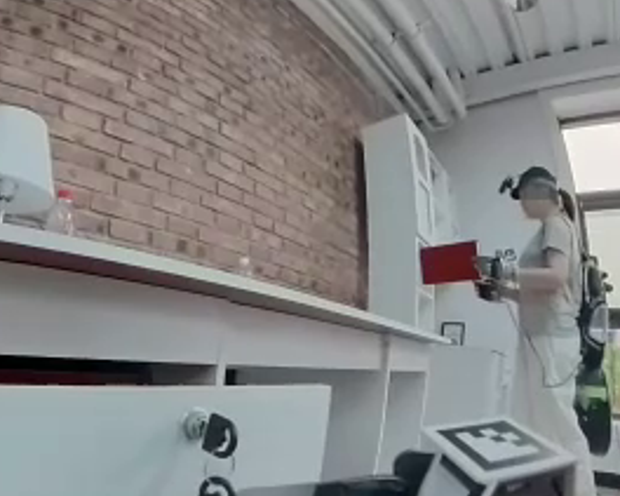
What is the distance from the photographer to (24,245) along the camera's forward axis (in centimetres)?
17.9

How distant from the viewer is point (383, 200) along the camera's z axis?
6.732 feet

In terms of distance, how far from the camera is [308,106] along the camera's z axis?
1.82 m

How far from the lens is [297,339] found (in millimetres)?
542

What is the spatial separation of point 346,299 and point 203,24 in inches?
53.20

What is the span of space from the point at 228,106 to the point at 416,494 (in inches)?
53.87

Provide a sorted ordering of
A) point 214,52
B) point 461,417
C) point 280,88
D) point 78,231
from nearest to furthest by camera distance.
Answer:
1. point 78,231
2. point 214,52
3. point 461,417
4. point 280,88

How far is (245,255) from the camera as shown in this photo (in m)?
1.26

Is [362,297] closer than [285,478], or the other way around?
[285,478]

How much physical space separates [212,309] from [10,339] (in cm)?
22.5

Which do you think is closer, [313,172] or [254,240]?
[254,240]

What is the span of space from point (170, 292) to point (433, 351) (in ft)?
4.94

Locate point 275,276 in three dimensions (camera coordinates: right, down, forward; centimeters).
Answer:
(-12.5, 10.5, 139.3)

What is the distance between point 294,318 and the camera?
540mm

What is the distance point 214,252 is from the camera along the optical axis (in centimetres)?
114.1

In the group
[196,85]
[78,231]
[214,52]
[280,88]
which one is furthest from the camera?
[280,88]

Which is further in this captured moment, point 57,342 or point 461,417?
point 461,417

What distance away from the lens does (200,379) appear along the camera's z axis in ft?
1.28

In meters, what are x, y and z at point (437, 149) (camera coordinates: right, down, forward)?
(1.064, -0.807, 3.188)

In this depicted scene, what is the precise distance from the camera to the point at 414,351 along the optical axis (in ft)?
3.14

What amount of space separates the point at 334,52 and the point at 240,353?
7.434ft

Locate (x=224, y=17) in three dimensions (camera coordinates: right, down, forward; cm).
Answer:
(-26.8, -97.2, 142.9)

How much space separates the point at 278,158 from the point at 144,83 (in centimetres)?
63.6
